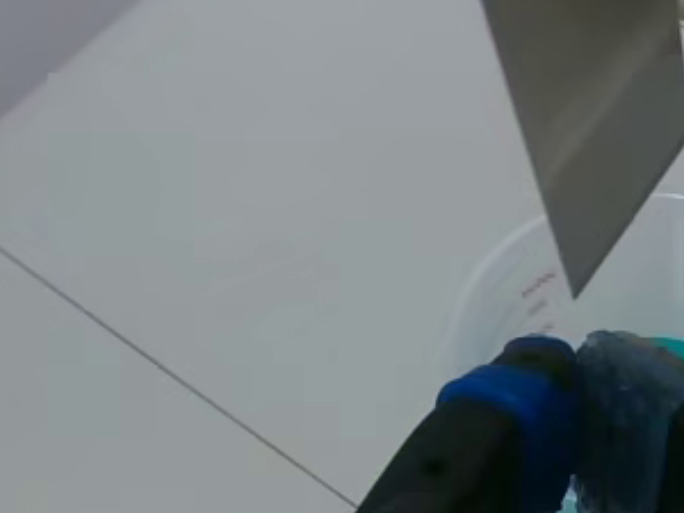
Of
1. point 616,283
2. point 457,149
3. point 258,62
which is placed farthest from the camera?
point 258,62

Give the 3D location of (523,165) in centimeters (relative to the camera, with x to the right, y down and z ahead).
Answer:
(7.5, -3.8, 36.9)

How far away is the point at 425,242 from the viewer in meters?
0.360

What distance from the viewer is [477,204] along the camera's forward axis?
0.363 meters

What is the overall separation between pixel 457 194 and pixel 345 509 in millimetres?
141

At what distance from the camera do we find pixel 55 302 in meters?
0.407

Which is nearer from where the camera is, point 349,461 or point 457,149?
point 349,461

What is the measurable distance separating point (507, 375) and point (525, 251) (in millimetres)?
233

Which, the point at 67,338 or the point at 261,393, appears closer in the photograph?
the point at 261,393

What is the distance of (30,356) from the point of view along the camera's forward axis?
1.285 ft

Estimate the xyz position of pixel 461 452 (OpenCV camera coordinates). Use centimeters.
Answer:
(1.3, 2.1, 9.4)

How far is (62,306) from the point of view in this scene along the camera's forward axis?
0.405 metres

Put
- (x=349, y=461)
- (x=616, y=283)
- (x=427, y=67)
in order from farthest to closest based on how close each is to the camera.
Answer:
(x=427, y=67), (x=349, y=461), (x=616, y=283)

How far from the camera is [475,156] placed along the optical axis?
0.381 m

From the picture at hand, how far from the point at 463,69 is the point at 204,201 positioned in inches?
5.21

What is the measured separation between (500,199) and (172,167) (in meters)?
0.163

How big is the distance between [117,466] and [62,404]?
0.044 metres

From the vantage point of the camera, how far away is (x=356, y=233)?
0.375 m

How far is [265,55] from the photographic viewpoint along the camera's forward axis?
474 millimetres

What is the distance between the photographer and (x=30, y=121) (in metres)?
0.504

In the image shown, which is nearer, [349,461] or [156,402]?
[349,461]

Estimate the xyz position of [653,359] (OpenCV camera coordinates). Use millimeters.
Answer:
(41, 13, 113)

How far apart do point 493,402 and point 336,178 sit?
0.984 feet
